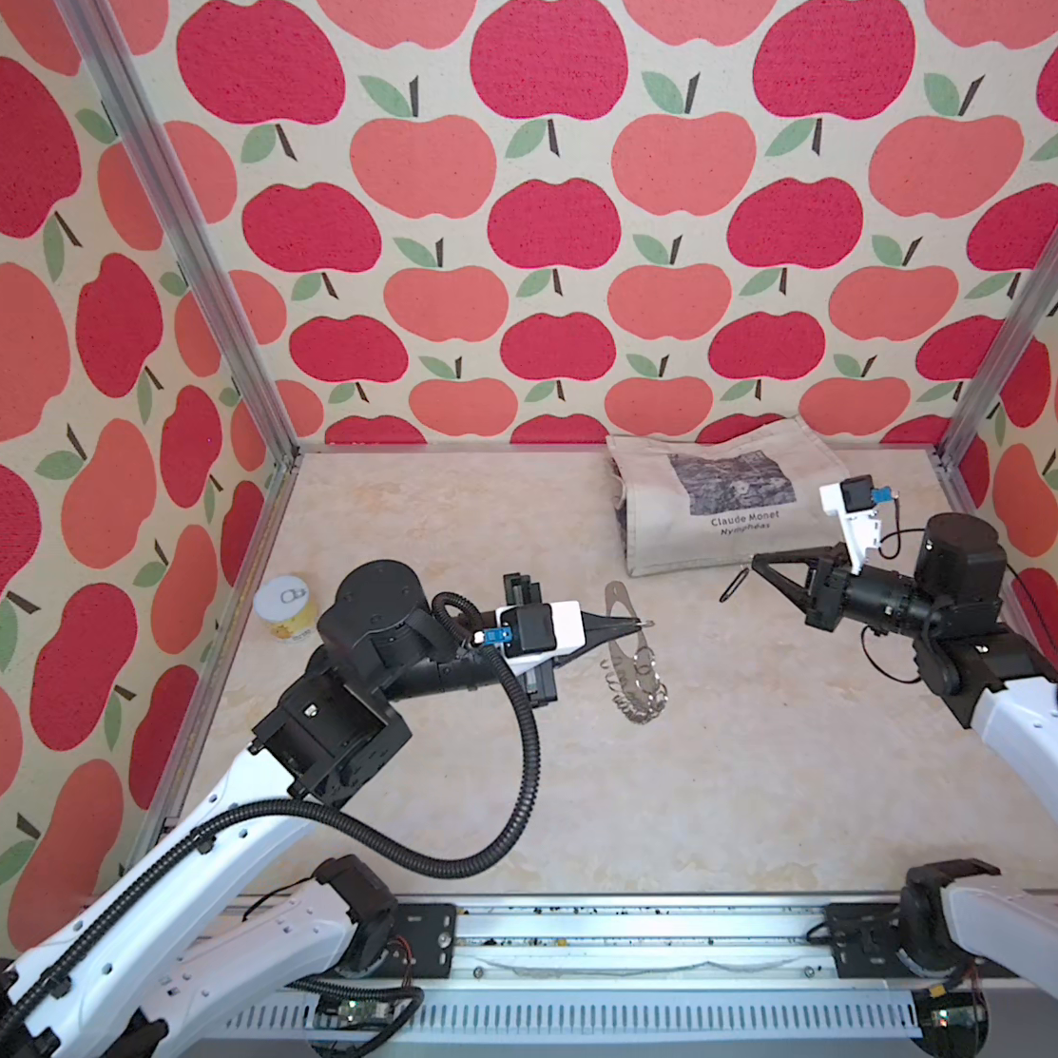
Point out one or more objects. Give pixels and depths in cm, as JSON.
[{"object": "perforated cable tray", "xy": [674, 1012], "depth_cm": 71.4}, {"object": "yellow tin can", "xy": [286, 604], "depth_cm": 97.2}]
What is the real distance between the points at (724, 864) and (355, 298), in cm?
92.7
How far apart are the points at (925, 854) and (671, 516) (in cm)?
52.8
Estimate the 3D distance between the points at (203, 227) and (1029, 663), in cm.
110.8
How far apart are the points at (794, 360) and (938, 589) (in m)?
0.623
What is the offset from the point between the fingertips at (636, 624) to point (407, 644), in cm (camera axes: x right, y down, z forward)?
-16.2, 0.0, -8.5
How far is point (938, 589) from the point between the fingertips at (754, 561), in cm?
18.4
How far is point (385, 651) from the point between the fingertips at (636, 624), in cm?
19.6
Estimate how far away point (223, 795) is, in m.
0.455
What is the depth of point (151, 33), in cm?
79.8
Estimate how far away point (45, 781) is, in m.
0.715
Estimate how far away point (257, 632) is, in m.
0.988
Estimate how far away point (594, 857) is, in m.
0.815
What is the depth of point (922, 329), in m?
1.095
